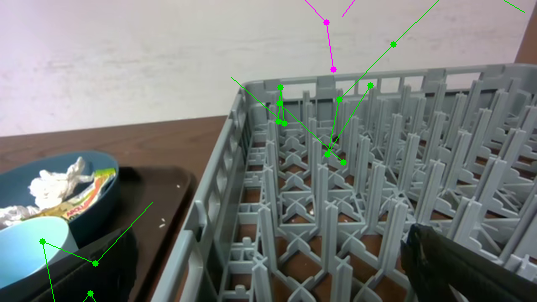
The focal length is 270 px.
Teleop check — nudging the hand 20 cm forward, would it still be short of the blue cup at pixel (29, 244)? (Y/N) N
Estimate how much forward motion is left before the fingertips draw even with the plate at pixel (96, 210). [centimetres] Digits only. 18.1
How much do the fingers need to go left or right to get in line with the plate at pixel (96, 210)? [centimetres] left by 19.6
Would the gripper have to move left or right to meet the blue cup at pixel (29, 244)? left
